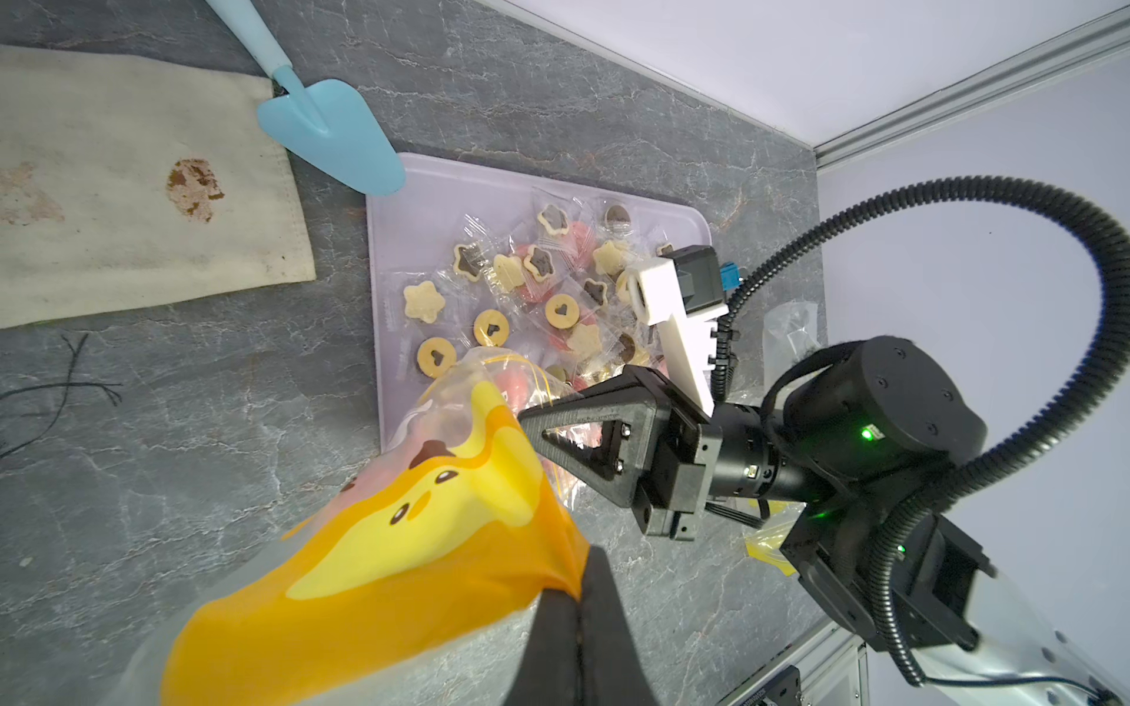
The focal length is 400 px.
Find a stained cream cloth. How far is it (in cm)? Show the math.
Location: (150, 209)
Opposite edges: (157, 61), (157, 304)
Apparent size = 304 - 61 = 243 px
Physical size ≈ 13.5 cm
Depth = focal length × physical size / apparent size = 400 × 13.5 / 243 = 22.2 cm
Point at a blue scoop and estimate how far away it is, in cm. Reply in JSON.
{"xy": [319, 121], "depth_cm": 27.8}
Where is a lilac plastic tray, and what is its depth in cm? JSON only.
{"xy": [414, 219], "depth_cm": 30.6}
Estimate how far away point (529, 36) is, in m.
0.383
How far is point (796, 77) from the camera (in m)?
0.520
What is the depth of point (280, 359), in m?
0.267
